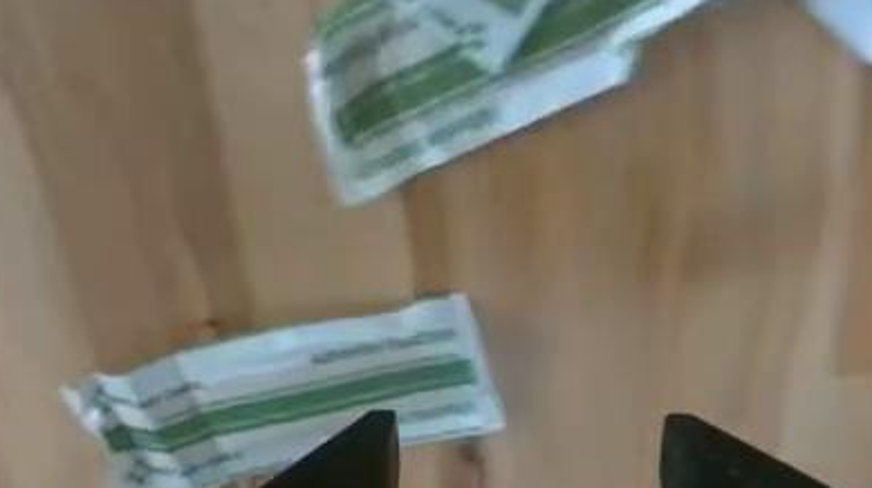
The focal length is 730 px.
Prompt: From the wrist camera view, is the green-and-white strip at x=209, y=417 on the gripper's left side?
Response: Yes

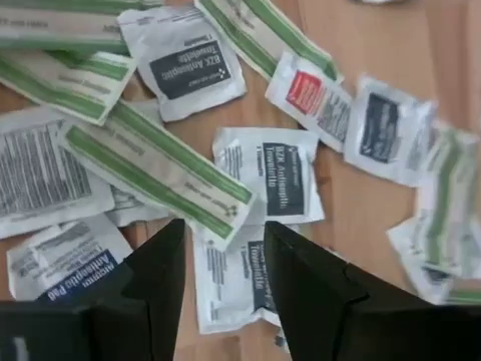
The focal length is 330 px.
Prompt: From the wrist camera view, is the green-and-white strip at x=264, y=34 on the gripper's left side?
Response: No

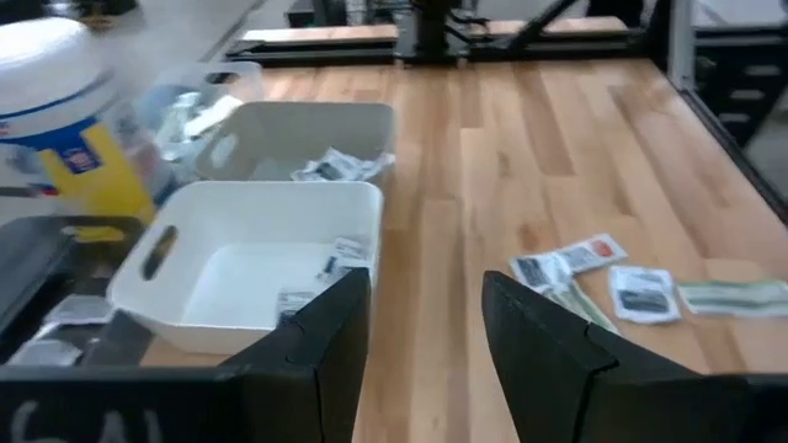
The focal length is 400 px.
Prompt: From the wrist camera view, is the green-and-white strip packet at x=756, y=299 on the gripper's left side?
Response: No

